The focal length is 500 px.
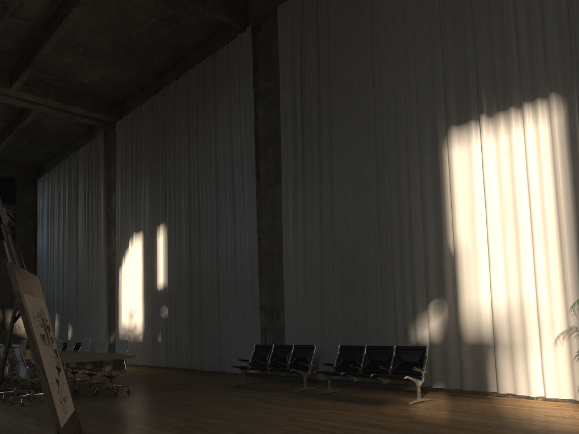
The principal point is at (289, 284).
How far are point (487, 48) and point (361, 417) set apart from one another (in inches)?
242

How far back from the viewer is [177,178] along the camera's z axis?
575 inches

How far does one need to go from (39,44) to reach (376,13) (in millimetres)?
9429

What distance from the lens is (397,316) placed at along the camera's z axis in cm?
895

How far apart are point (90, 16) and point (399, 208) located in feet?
32.4

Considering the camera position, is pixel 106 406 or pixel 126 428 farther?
pixel 106 406

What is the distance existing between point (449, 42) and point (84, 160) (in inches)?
626

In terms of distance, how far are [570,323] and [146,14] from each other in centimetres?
1229

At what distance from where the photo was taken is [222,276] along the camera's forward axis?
507 inches

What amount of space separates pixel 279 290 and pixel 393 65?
17.3 feet

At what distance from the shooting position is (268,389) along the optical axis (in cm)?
948

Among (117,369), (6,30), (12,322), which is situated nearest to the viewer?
(12,322)

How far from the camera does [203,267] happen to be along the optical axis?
1352 cm

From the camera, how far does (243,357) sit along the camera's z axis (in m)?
12.1

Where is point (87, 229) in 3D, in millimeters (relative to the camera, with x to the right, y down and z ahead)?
(-7889, -2148, 19394)

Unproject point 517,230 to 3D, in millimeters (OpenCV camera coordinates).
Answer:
(3426, -803, 7480)

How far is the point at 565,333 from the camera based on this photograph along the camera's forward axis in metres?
6.98

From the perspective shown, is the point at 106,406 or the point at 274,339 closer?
the point at 106,406

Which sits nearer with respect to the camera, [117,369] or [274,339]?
[117,369]

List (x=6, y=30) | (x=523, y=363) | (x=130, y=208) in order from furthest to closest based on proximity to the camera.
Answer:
1. (x=130, y=208)
2. (x=6, y=30)
3. (x=523, y=363)

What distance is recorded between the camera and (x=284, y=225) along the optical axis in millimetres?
11202

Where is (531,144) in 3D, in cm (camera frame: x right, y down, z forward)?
(359, -208, 737)

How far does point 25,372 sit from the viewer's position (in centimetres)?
841
